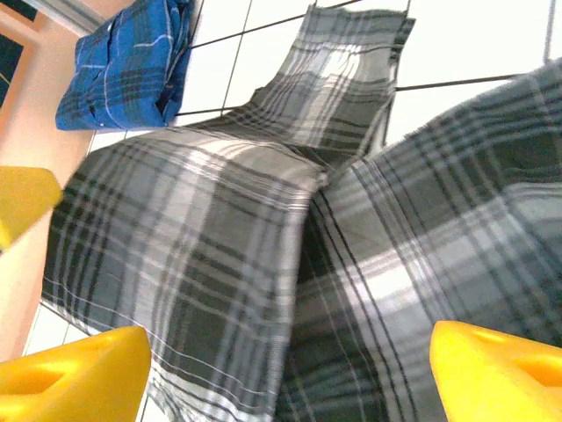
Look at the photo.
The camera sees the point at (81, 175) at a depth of 0.235m.
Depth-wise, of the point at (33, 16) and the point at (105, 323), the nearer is the point at (105, 323).
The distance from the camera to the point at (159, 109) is 0.423m.
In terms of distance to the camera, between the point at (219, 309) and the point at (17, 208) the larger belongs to the point at (219, 309).
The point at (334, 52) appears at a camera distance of 0.328m.
